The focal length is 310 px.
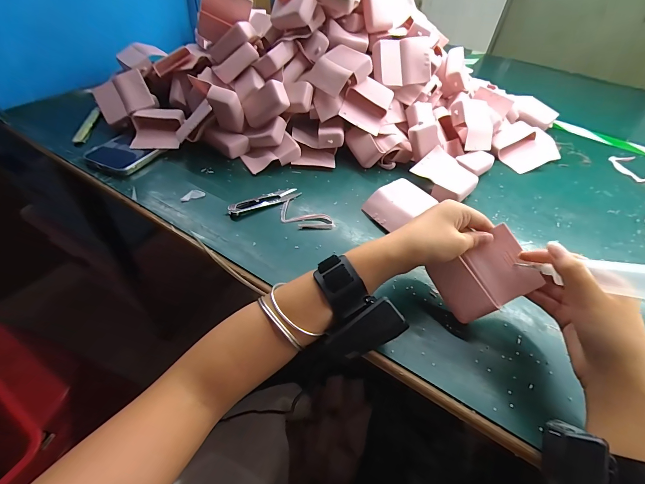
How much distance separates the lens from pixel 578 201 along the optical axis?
48.9cm

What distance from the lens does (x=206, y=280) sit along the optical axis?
135.5cm

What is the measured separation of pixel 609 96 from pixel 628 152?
1185 mm

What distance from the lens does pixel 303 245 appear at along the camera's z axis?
0.38 m

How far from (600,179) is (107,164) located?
78.9 cm

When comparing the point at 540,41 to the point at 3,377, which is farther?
the point at 540,41

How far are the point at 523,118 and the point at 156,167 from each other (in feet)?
2.28

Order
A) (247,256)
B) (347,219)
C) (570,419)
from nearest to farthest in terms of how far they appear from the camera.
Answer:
(570,419)
(247,256)
(347,219)

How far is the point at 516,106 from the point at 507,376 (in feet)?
1.94

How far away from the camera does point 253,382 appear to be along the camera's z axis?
0.27m

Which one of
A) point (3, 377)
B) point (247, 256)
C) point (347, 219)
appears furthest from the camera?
point (3, 377)

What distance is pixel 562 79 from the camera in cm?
149.4

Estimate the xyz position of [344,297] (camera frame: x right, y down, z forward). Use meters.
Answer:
(0.020, 0.049, 0.276)

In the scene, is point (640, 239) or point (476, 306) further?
point (640, 239)

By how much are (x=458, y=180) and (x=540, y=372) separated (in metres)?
0.27

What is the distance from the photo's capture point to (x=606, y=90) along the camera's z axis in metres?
1.42

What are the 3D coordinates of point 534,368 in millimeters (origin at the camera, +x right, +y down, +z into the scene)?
(199, 119, 294)

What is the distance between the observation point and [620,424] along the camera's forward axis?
0.22 m

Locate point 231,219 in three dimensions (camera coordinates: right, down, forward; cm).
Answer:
(-11.7, -2.9, 40.5)

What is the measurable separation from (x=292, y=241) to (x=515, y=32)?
68.97 inches

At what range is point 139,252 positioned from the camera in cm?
100.7

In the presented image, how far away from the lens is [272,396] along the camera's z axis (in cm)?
53.1

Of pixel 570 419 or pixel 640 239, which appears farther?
pixel 640 239
